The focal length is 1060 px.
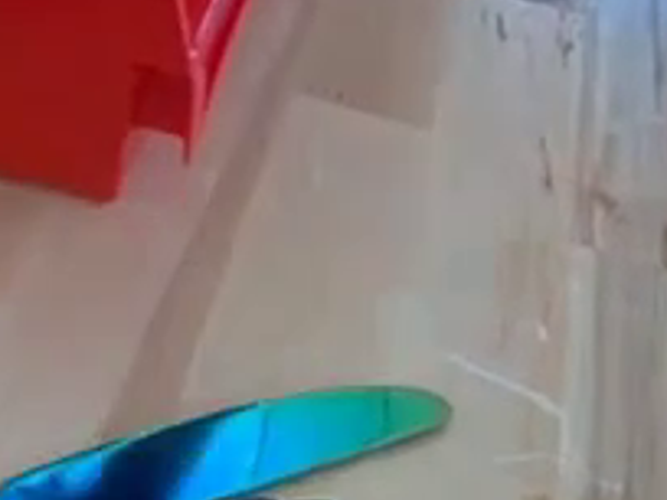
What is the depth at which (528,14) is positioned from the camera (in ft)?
1.24

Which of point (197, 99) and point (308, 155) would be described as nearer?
point (197, 99)

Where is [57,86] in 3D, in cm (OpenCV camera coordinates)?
(-6.5, -3.8, 24.8)

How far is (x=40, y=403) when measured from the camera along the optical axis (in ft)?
0.75

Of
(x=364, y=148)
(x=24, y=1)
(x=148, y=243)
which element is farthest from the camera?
(x=364, y=148)

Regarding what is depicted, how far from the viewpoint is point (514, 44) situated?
36.5cm

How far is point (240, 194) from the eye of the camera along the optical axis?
29.0cm

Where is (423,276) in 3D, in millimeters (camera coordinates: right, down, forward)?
(22, 7, 283)

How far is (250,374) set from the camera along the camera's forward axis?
0.25 meters

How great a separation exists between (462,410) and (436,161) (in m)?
0.09

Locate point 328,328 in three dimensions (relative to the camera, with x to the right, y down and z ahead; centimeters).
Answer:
(-0.2, 2.0, 26.4)

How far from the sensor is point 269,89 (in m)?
0.32

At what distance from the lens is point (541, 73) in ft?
1.17

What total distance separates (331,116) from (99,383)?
4.74 inches

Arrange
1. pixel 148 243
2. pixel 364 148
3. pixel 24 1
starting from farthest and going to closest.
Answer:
pixel 364 148 → pixel 148 243 → pixel 24 1

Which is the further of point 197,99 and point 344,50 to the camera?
point 344,50

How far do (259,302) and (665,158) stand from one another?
0.14 m

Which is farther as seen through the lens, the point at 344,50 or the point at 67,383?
the point at 344,50

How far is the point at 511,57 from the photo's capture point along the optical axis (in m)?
0.36

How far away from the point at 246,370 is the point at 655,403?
4.02 inches

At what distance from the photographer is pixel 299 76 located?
330 mm

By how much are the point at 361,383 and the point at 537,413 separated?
4.3 cm

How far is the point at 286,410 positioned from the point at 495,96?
5.69 inches
